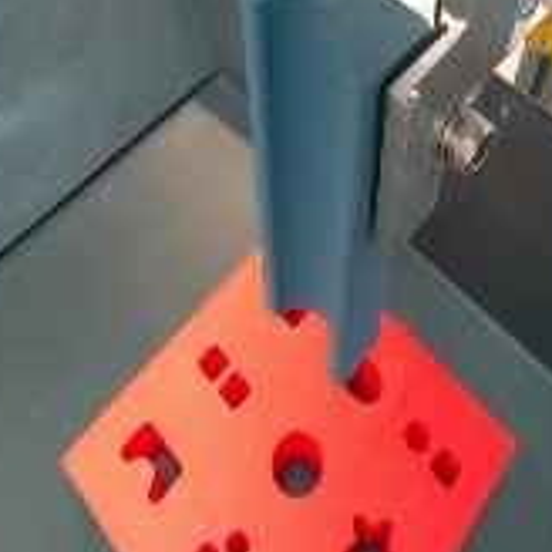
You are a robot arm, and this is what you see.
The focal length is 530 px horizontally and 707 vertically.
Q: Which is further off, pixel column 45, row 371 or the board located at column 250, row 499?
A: pixel column 45, row 371
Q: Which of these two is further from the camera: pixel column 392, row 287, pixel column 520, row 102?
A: pixel column 392, row 287
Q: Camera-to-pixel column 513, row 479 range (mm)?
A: 406
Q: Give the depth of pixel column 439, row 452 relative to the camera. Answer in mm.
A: 370
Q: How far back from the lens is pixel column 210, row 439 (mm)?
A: 380
